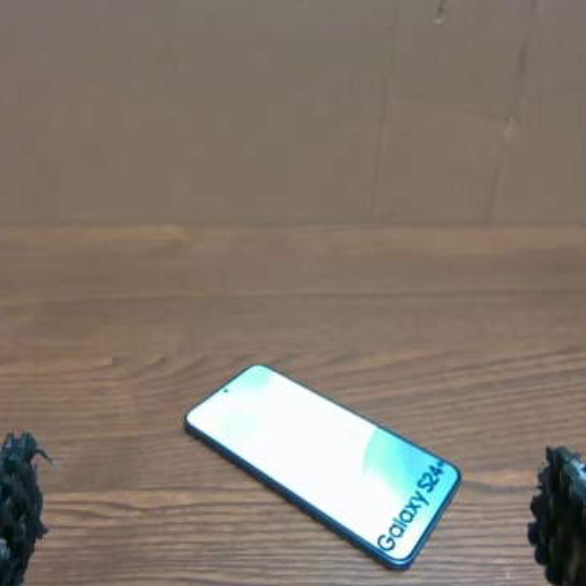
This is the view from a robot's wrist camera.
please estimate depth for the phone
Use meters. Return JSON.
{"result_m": 0.295}
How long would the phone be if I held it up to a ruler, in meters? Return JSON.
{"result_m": 0.155}
